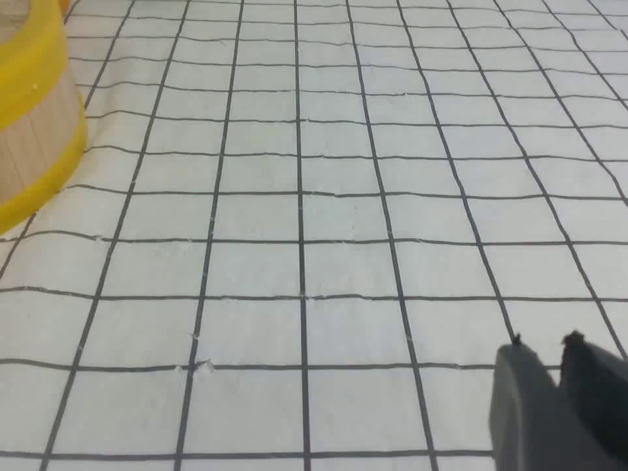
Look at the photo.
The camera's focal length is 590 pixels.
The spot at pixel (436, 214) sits 0.338 m from the camera.
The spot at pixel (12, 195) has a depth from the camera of 0.312 m.
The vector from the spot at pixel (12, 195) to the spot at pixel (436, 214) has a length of 0.228 m.
